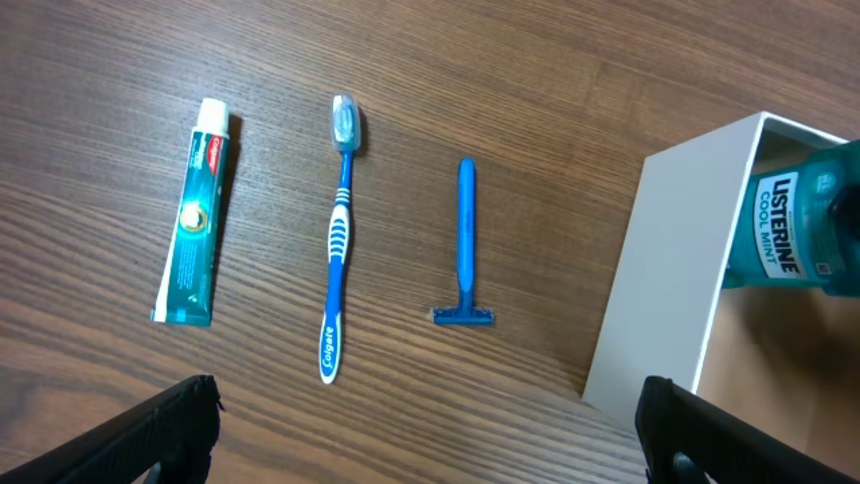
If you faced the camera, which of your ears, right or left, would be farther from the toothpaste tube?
Left
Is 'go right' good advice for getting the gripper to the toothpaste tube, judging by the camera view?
No
